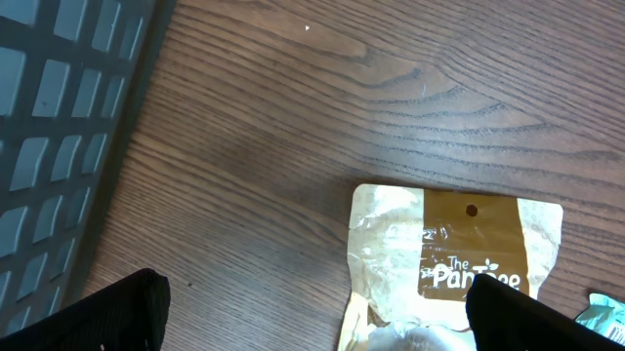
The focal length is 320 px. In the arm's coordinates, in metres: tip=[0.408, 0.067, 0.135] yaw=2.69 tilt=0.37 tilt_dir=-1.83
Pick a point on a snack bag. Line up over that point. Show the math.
Snack bag: at (433, 237)
Going straight down, the gripper lands at: (326, 204)
Offset right in the image ≈ 0.066 m
Offset up in the image ≈ -0.012 m
Image right, in the arm's axes = (cos(yaw), sin(yaw)) = (cos(2.69), sin(2.69)) = (-0.900, 0.436)
Image up, in the arm's axes = (-sin(yaw), cos(yaw)) = (-0.436, -0.900)
Move = offset right × image right + offset up × image up = 0.066 × (-0.900, 0.436) + (-0.012) × (-0.436, -0.900) = (-0.054, 0.040) m
Goal = tip + move = (0.408, 0.067) + (-0.054, 0.040) = (0.354, 0.107) m
Distance to move = √((-0.054)² + 0.040²) = 0.067 m
Lined up already (within 0.02 m)? 0.067 ≥ 0.02, so no
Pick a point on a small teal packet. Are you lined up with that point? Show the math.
Small teal packet: at (602, 318)
Going straight down, the gripper lands at: (326, 204)
Offset right in the image ≈ 0.200 m
Offset up in the image ≈ -0.078 m
Image right, in the arm's axes = (cos(yaw), sin(yaw)) = (cos(2.69), sin(2.69)) = (-0.900, 0.436)
Image up, in the arm's axes = (-sin(yaw), cos(yaw)) = (-0.436, -0.900)
Move = offset right × image right + offset up × image up = 0.200 × (-0.900, 0.436) + (-0.078) × (-0.436, -0.900) = (-0.146, 0.157) m
Goal = tip + move = (0.408, 0.067) + (-0.146, 0.157) = (0.262, 0.224) m
Distance to move = √((-0.146)² + 0.157²) = 0.214 m
Lined up (within 0.02 m)? 0.214 ≥ 0.02, so no
